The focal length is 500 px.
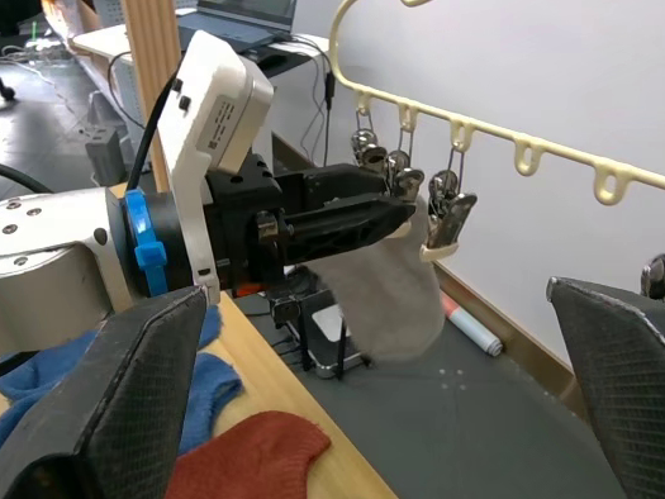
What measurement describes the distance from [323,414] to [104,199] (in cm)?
24.8

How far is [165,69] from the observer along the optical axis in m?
0.490

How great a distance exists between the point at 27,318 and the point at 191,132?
10.0 cm

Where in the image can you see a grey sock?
[381,293]

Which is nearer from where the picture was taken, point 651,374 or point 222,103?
point 651,374

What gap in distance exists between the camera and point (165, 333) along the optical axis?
8.1cm

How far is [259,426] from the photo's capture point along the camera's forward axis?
1.210ft

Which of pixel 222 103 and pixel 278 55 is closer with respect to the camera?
pixel 222 103

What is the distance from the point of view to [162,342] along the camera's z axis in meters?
0.081

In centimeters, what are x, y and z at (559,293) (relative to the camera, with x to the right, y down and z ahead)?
(4.8, 0.9, 10.4)

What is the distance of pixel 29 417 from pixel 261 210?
156mm

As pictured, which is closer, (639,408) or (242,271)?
(639,408)

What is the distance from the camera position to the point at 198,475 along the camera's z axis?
336 mm

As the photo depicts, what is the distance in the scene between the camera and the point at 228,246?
213 millimetres

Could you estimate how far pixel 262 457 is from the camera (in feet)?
1.146

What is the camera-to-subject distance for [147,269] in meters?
0.201

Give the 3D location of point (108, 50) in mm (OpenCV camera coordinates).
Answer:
(-524, -466, 1148)

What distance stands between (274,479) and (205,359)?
11.9 centimetres
